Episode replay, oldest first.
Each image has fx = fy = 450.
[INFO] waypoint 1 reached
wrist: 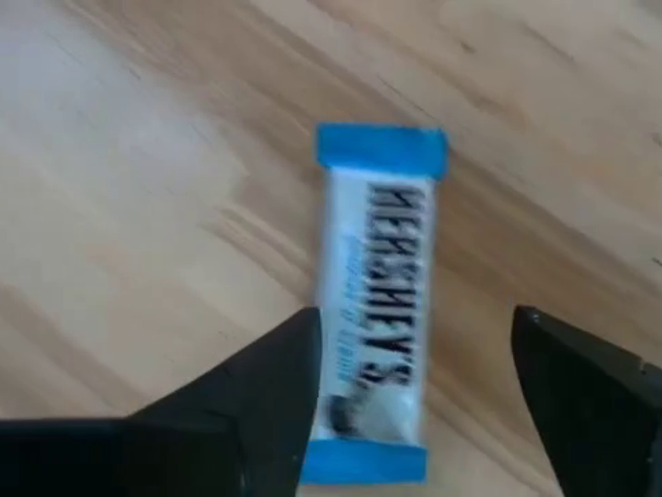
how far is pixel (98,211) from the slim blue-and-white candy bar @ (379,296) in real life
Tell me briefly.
9.3 centimetres or so.

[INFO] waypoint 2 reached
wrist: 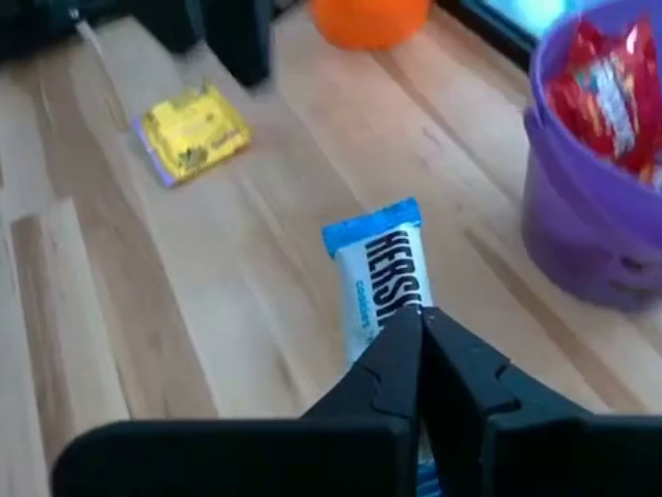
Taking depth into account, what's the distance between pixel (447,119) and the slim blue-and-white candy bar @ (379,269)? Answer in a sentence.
The distance is about 25.4 centimetres.

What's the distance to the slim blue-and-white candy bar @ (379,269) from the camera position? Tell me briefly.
Around 12.6 centimetres.

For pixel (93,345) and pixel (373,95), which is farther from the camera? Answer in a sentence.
I think pixel (373,95).

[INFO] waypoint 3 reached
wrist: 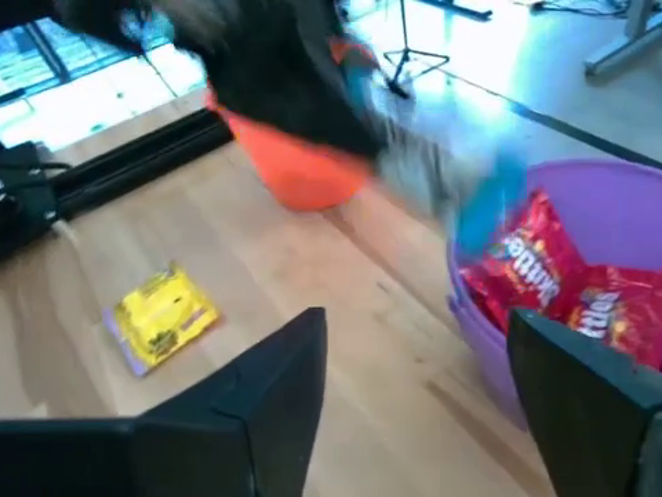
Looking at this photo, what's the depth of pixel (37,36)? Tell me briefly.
About 311.0 centimetres from the camera.

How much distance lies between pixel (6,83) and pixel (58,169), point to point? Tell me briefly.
About 328.7 centimetres apart.

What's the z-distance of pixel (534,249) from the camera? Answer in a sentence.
The depth is 23.8 centimetres.

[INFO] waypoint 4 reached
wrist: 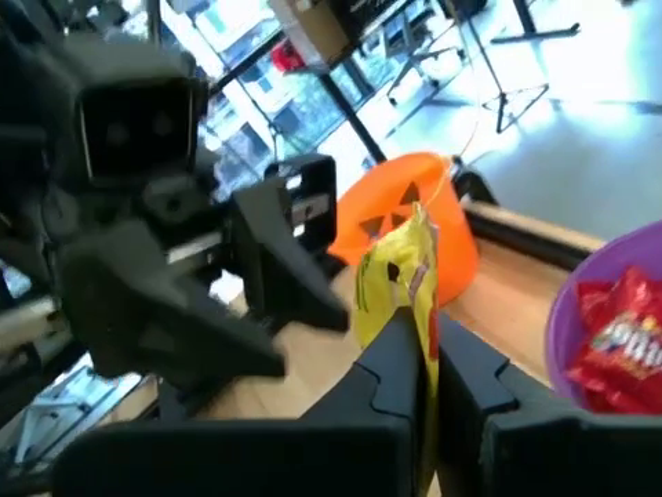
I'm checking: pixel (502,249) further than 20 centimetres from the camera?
yes

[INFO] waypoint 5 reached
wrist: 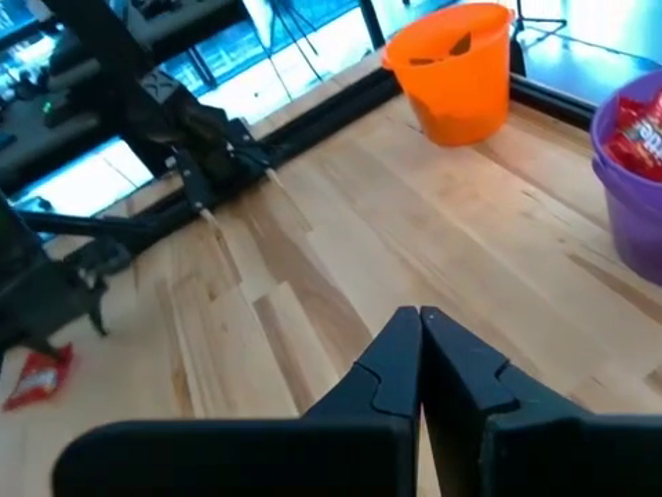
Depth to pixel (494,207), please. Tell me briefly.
Approximately 44.4 centimetres.

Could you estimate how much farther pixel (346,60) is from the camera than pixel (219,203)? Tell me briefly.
Close to 243.9 centimetres.

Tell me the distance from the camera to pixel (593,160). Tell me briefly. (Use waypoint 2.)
16.0 centimetres, roughly.

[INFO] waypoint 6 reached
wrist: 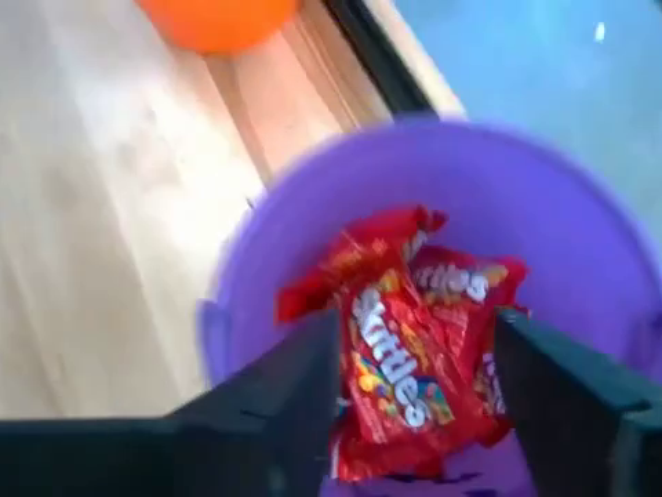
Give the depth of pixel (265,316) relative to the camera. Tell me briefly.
About 14.7 centimetres.

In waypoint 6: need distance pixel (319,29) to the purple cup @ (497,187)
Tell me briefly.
roughly 22.1 centimetres

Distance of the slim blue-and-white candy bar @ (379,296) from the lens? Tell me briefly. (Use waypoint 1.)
Roughly 11.7 centimetres from the viewpoint.

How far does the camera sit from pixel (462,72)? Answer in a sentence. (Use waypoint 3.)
Its depth is about 233.0 centimetres.

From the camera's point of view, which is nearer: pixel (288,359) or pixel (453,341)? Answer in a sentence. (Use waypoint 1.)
Pixel (288,359) is nearer.

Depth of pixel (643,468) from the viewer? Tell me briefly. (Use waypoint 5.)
About 3.3 centimetres from the camera.

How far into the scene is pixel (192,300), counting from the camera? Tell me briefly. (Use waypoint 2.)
About 28.9 centimetres.

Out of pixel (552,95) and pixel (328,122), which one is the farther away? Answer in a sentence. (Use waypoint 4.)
Pixel (328,122) lies farther out.

